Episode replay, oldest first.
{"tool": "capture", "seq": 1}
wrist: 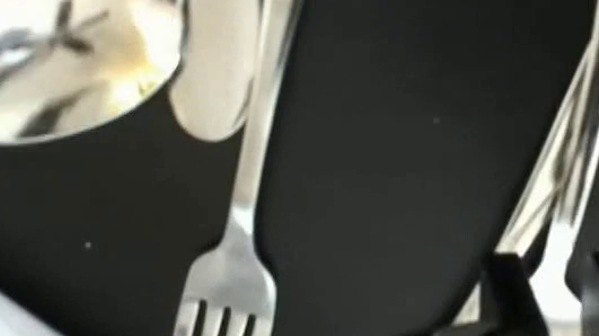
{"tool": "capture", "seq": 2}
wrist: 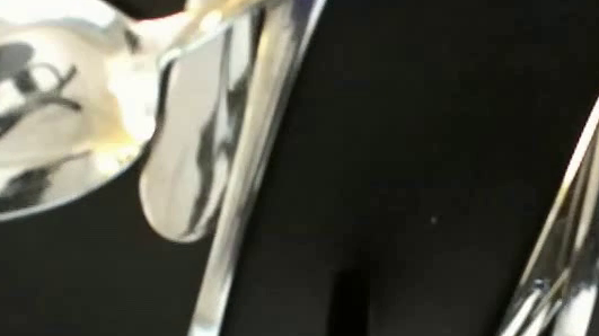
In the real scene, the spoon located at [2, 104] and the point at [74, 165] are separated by 1.7 cm, point to point.
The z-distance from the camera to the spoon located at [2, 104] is 17.1 cm.
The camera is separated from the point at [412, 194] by 16.3 cm.
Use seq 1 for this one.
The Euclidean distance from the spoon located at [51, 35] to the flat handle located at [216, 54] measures 3.3 cm.
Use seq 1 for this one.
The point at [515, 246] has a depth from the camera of 18.8 cm.
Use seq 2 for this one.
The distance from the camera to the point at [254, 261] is 17.2 cm.
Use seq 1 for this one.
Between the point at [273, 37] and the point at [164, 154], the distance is 4.2 cm.
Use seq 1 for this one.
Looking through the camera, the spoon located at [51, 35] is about 18.0 cm away.
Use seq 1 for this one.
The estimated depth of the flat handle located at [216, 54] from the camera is 18.5 cm.
